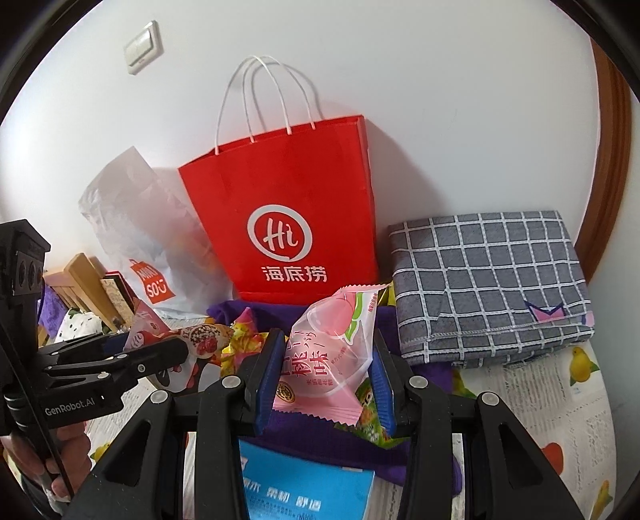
Depth order question: does the spot at pixel (273, 471) come after the spot at pixel (345, 337) going away from the camera? Reply YES or NO.
Answer:
YES.
what's the real distance the spot at pixel (449, 103) to the spot at pixel (424, 345)
Answer:
0.319 m.
Length of the straight line joining the spot at pixel (491, 183) and the spot at pixel (464, 203)?
Answer:
0.060 m.
Kindly provide the distance between the spot at pixel (345, 337) and the spot at pixel (390, 307).
Answer:
0.243 m.
nearer the camera? the spot at pixel (424, 345) or the spot at pixel (390, 307)
Answer:
The spot at pixel (424, 345).
Work out how far the spot at pixel (464, 203) is from the camera's viewpoint.
Answer:
0.344 m.
Does the spot at pixel (449, 103) fall at a range of less than 0.59 m from the camera? Reply YES or NO.
Answer:
YES.
Find the distance between the spot at pixel (491, 183) and the camera.
Answer:
0.309 m.
